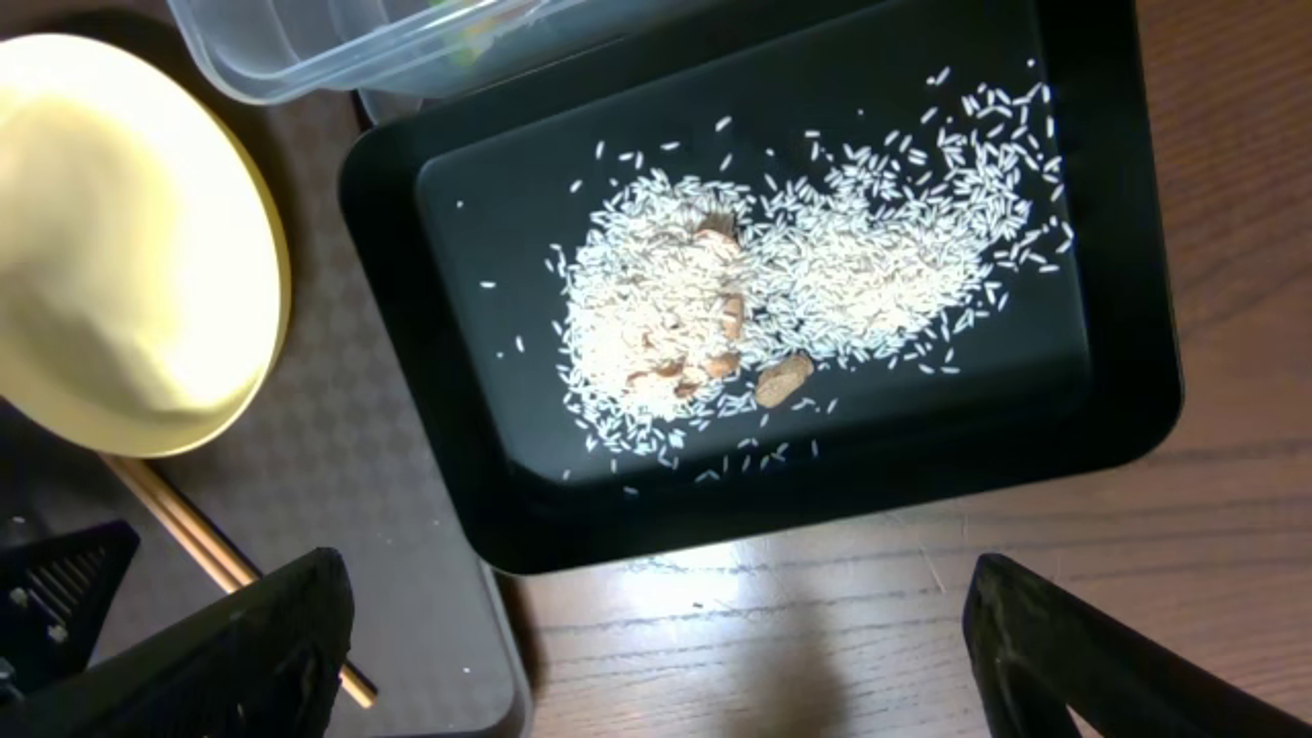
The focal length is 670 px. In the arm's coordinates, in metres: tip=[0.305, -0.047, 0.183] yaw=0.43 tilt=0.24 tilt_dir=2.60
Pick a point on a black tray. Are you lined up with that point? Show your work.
Black tray: at (1058, 406)
Spot straight below the gripper: (715, 349)
Error right in the image ≈ 0.137 m
Error up in the image ≈ -0.020 m
Image right, in the arm's axes = (cos(yaw), sin(yaw)) = (cos(0.43), sin(0.43)) = (0.909, 0.417)
Image up, in the arm's axes = (-sin(yaw), cos(yaw)) = (-0.417, 0.909)
Move = error right * image right + error up * image up = 0.137 * (0.909, 0.417) + (-0.020) * (-0.417, 0.909) = (0.133, 0.039) m
Target = tip + move = (0.305, -0.047) + (0.133, 0.039) = (0.438, -0.008) m
Distance to move = sqrt(0.133^2 + 0.039^2) = 0.139 m
Lined up (within 0.02 m)? 0.139 >= 0.02, so no
